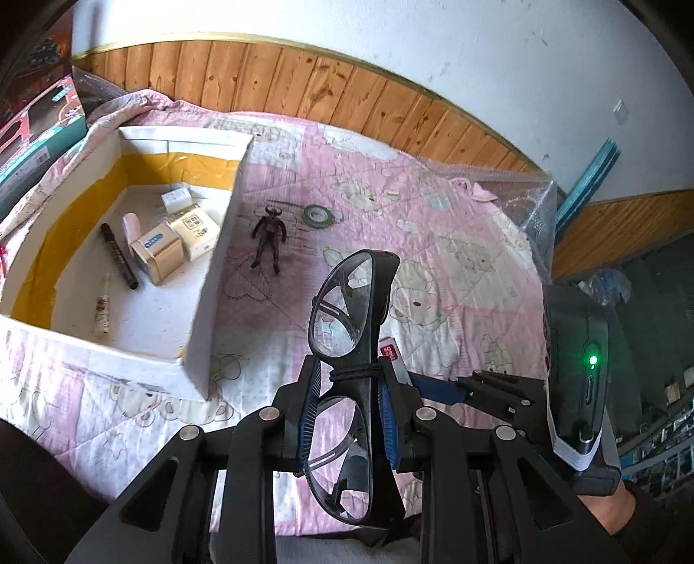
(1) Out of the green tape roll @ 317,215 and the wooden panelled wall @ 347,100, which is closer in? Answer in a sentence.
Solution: The green tape roll is nearer the lens.
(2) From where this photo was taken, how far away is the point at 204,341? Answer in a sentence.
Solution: The point at 204,341 sits about 20.6 centimeters away.
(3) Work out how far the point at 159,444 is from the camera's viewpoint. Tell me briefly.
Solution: Roughly 18.2 centimeters from the viewpoint.
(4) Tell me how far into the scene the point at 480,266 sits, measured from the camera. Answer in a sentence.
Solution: It's roughly 55.1 centimeters from the lens.
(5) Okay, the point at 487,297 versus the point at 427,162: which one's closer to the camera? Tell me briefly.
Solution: The point at 487,297, it seems.
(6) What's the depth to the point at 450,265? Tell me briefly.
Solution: Maybe 50.2 centimeters.
